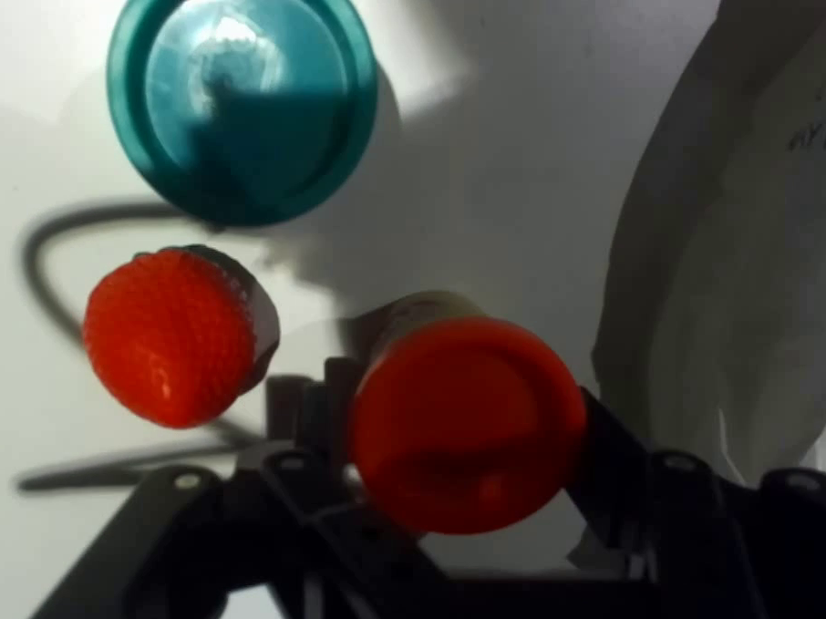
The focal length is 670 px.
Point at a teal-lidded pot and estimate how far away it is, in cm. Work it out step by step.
Position in the image: (242, 78)
Edges: (111, 113), (375, 113)
Size in the image = 375 − 111 = 264 px
Real size ≈ 5.0 cm
Distance from the camera = focal length × real size / size in the image = 670 × 5.0 / 264 = 12.7 cm
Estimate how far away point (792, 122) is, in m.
0.160
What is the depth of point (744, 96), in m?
0.177
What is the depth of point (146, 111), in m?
0.130
